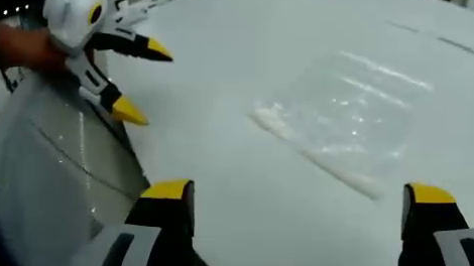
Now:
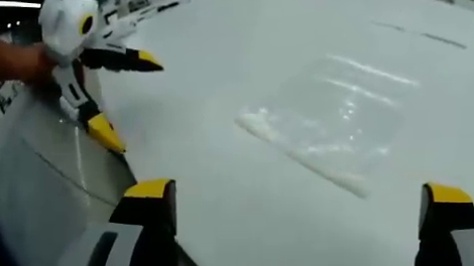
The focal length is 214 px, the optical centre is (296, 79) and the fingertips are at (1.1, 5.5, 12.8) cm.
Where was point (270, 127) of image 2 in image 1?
[284, 124]
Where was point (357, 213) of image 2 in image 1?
[368, 216]
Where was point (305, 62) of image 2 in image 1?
[318, 59]
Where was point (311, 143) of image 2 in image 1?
[324, 143]
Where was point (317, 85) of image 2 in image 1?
[329, 83]
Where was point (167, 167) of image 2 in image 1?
[178, 161]
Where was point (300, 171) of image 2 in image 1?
[313, 171]
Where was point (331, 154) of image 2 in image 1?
[344, 154]
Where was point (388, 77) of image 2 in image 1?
[401, 78]
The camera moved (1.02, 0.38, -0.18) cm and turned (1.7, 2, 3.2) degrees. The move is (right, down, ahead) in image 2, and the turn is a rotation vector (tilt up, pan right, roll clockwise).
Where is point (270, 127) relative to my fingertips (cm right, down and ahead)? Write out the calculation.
Match in image 1: (284, 124)
Lens distortion: small
Corrected for the turn = (284, 124) rotated by (-1.7, -2, -3.2) degrees = (279, 132)
Disparity in x = 279 − 270 = 9 px, too small to triangulate
Depth ≈ 23.9 cm
Right of the camera = (x − centre x) × depth ÷ focal length = (270 − 296) × 23.9 ÷ 214 = -2.9 cm
Down from the camera = (y − centre y) × depth ÷ focal length = (127 − 79) × 23.9 ÷ 214 = 5.4 cm
Offset = (right, down, depth) − fingertips = (-2.9, 5.4, 23.9) − (1.1, 5.5, 12.8) = (-4.0, -0.1, 11.1) cm
Between the fingers? no
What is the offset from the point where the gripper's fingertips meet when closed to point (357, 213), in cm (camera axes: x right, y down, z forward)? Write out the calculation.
Match in image 1: (368, 216)
Lens distortion: too large to triangulate
Depth ≈ 14.8 cm
Right of the camera ≈ 5.1 cm
Down from the camera ≈ 11.2 cm
Offset = (right, down, depth) − fingertips = (5.1, 11.2, 14.8) − (1.1, 5.5, 12.8) = (4.0, 5.7, 2.0) cm
Between the fingers? no
